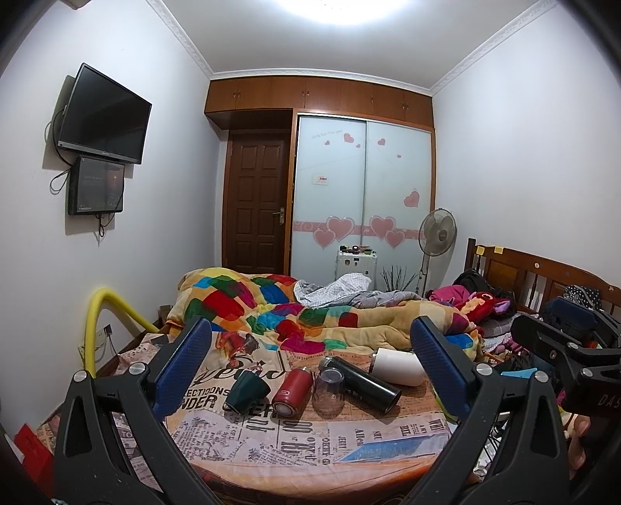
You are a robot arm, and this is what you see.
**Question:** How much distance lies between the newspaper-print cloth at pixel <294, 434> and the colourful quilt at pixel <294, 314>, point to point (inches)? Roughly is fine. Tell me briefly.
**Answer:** Just about 27 inches.

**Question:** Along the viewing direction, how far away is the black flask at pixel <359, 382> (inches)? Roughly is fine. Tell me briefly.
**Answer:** Maybe 18 inches.

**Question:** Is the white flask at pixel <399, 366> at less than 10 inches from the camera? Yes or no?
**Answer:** no

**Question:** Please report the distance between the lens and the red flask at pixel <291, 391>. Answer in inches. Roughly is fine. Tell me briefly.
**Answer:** Approximately 17 inches.

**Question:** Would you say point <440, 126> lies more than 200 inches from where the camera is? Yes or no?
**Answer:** no

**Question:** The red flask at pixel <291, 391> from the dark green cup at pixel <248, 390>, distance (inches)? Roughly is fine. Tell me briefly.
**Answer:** Estimated: 4 inches.

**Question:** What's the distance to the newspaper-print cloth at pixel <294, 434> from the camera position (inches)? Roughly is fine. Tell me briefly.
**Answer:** Roughly 14 inches from the viewpoint.

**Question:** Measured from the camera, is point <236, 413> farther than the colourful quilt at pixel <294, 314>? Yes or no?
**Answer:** no

